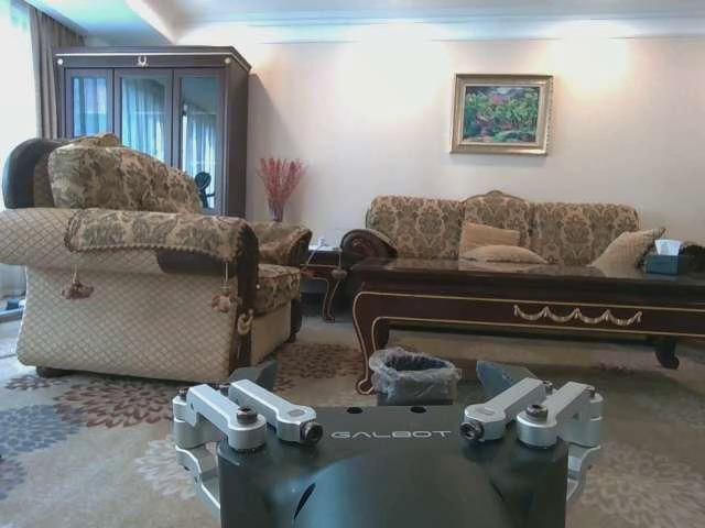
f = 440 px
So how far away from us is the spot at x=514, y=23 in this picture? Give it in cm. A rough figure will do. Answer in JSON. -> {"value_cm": 356}
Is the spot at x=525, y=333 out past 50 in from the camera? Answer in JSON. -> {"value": true}
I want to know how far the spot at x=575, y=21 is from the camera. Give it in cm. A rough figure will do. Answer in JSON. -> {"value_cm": 350}
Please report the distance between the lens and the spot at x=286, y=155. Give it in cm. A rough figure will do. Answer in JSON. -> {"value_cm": 386}
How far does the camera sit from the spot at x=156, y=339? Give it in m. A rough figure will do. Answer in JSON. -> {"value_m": 1.63}
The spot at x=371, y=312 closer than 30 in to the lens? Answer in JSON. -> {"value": false}
